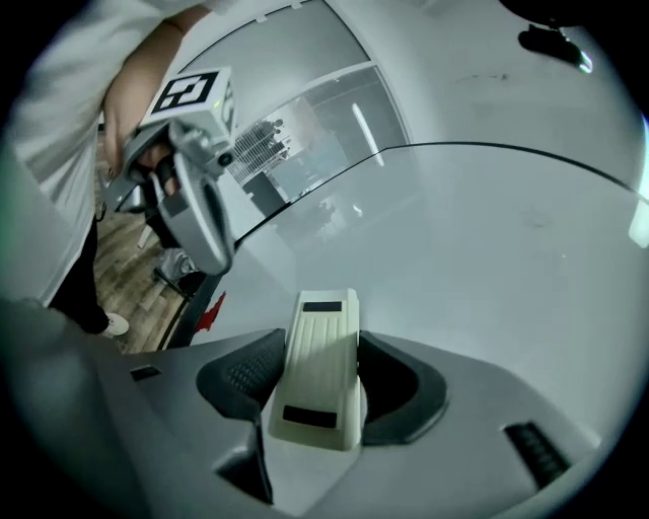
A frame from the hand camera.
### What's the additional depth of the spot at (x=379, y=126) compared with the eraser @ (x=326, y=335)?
roughly 101 centimetres

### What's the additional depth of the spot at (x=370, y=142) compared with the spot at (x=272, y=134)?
roughly 16 centimetres

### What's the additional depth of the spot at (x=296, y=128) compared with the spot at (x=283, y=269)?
roughly 76 centimetres

